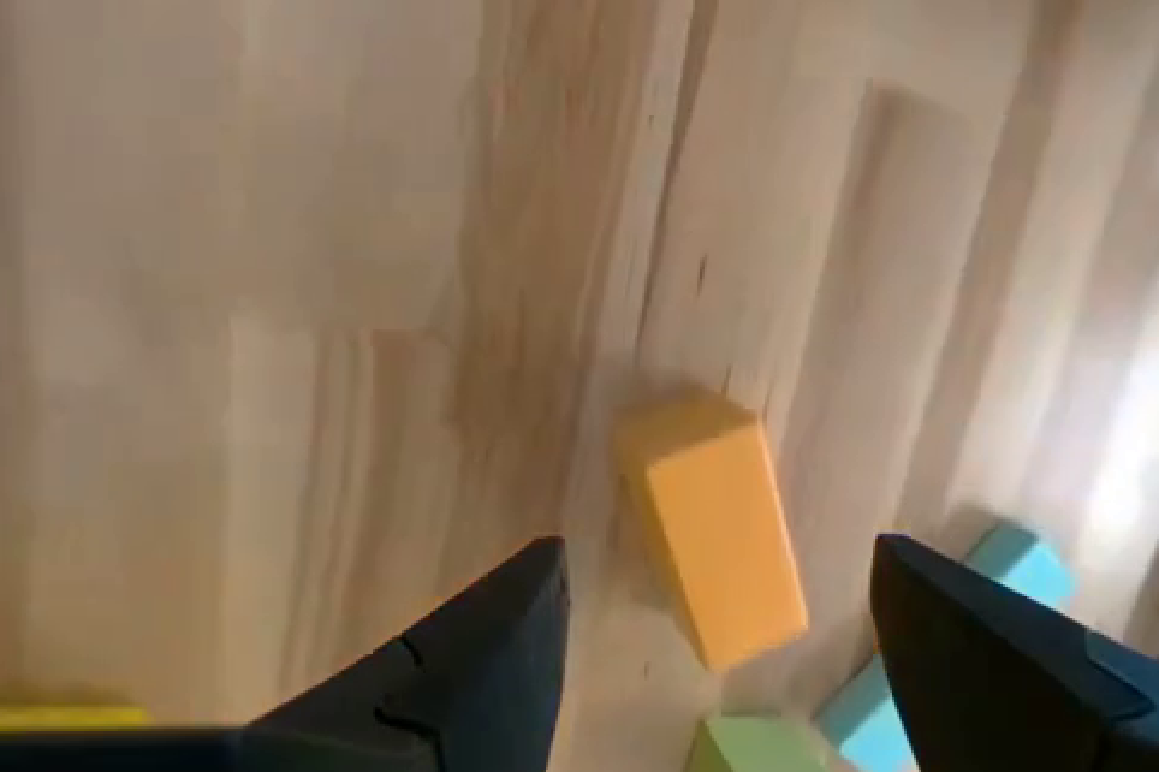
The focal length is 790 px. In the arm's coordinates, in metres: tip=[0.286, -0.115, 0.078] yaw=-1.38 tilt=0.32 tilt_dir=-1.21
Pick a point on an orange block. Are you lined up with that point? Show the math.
Orange block: at (693, 453)
Going straight down, the gripper lands at: (582, 402)
Gap right in the picture ≈ 0.017 m
Gap up in the picture ≈ -0.004 m
Picture right, in the arm's axes = (cos(yaw), sin(yaw)) = (cos(-1.38), sin(-1.38)) = (0.190, -0.982)
Picture up, in the arm's axes = (-sin(yaw), cos(yaw)) = (0.982, 0.190)
Move = gap right × picture right + gap up × picture up = 0.017 × (0.190, -0.982) + (-0.004) × (0.982, 0.190) = (-0.001, -0.017) m
Target = tip + move = (0.286, -0.115) + (-0.001, -0.017) = (0.285, -0.132) m
Length of the move = √((-0.001)² + (-0.017)²) = 0.017 m
Lined up (within 0.02 m)? 0.017 < 0.02, so yes
